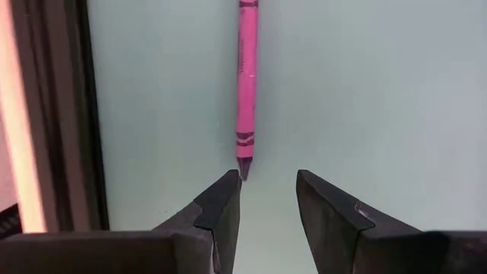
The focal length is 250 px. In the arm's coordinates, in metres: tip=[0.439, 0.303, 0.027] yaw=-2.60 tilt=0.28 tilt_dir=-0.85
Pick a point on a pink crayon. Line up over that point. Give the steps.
Pink crayon: pixel (246, 76)
Going straight down, the gripper lands at: (267, 172)
Gap right in the picture ≈ -0.010 m
Gap up in the picture ≈ 0.047 m
Picture right, in the arm's axes = (cos(yaw), sin(yaw)) = (cos(-2.60), sin(-2.60)) = (-0.857, -0.516)
Picture up, in the arm's axes = (-sin(yaw), cos(yaw)) = (0.516, -0.857)
Move = gap right × picture right + gap up × picture up = -0.010 × (-0.857, -0.516) + 0.047 × (0.516, -0.857) = (0.033, -0.035) m
Goal = tip + move = (0.439, 0.303) + (0.033, -0.035) = (0.472, 0.268) m
Distance to move = √(0.033² + (-0.035)²) = 0.048 m
Lined up already (within 0.02 m)? 0.048 ≥ 0.02, so no
